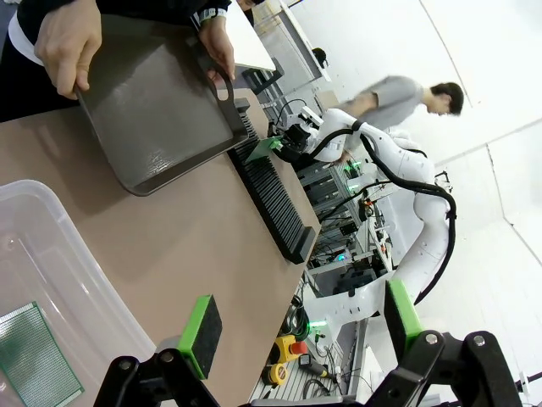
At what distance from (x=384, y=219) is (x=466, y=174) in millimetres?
2138

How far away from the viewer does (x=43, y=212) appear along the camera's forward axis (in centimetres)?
24.6

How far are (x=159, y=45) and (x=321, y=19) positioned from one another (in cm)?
384.2

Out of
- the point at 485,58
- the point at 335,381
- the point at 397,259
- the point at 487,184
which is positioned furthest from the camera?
the point at 487,184

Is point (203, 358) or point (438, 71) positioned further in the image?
point (438, 71)

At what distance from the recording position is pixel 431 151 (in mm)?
3821

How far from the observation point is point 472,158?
3646 millimetres

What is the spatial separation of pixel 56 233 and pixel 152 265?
0.672 feet

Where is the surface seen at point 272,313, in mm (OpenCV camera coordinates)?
(3, 246, 692)

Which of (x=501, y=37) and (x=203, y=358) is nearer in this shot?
(x=203, y=358)

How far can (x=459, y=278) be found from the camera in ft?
11.459

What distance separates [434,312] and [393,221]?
1646 millimetres

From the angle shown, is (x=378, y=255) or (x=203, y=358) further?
(x=378, y=255)

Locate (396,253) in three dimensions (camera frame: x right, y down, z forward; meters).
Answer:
(1.151, 0.420, 2.633)

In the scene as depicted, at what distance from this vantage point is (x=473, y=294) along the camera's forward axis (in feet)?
10.196

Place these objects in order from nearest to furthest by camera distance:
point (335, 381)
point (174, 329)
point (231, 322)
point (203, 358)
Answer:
point (203, 358) < point (174, 329) < point (231, 322) < point (335, 381)

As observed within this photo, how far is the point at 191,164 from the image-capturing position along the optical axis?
20.05 inches

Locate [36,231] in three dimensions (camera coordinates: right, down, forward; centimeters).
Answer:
(-25.2, 2.6, 26.3)

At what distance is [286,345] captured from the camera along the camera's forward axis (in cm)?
83.2

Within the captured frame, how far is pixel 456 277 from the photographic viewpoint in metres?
3.543

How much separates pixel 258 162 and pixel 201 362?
2.564 feet

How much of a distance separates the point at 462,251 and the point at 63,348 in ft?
15.649

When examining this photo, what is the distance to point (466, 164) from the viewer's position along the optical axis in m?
3.721
